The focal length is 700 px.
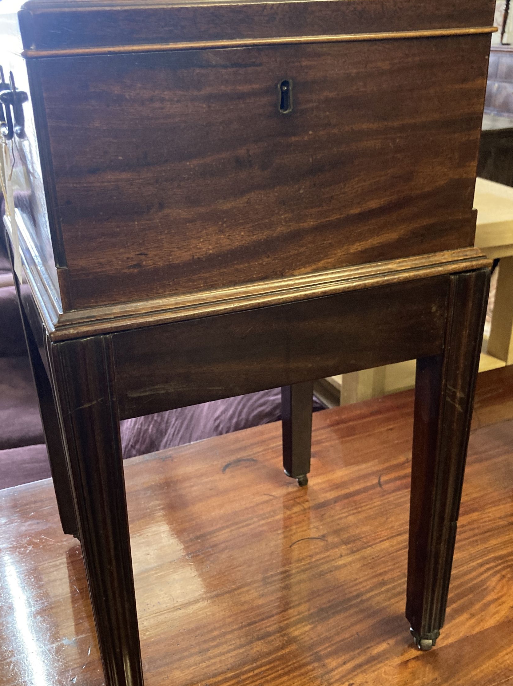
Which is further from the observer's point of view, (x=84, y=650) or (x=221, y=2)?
(x=84, y=650)

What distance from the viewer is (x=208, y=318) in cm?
66

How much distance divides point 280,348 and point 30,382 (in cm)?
129

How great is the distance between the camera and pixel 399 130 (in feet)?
2.24

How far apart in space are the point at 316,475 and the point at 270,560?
240 millimetres

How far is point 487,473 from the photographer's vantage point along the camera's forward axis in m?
1.25

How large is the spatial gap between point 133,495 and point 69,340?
673 mm

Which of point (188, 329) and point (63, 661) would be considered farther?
point (63, 661)

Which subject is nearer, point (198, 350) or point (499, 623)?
point (198, 350)

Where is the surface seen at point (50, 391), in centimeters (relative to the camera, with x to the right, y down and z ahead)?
(-31, 7, 104)

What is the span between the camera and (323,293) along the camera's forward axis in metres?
0.70

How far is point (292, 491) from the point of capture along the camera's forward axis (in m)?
1.23

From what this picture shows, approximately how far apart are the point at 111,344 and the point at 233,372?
5.0 inches

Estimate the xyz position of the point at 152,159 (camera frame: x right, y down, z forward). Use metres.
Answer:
(-0.09, -0.16, 0.60)

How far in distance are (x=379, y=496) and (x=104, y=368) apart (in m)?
0.71

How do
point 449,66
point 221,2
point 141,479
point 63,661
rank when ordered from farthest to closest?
point 141,479 → point 63,661 → point 449,66 → point 221,2

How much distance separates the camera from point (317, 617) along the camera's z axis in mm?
958

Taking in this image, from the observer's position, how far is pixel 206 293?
655 millimetres

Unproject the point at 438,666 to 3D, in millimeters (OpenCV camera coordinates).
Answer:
(230, 409, 877)

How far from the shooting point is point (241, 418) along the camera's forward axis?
1.59m

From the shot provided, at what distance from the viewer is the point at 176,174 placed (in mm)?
609

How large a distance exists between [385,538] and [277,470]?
26cm

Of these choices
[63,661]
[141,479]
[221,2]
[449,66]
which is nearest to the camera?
[221,2]
